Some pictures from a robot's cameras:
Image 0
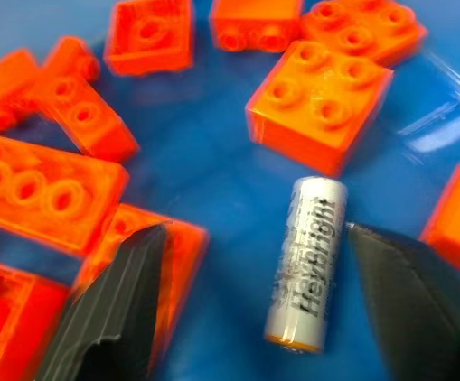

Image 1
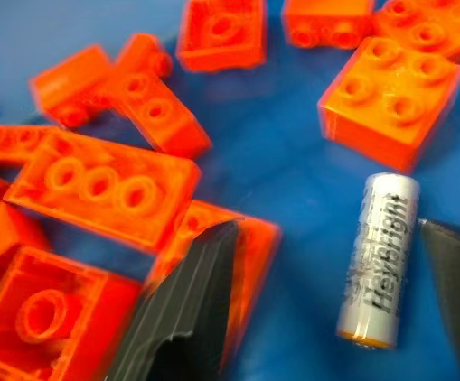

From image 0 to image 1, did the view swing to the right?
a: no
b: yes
a
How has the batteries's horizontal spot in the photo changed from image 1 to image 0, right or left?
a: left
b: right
a
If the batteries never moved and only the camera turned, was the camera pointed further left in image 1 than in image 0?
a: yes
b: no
a
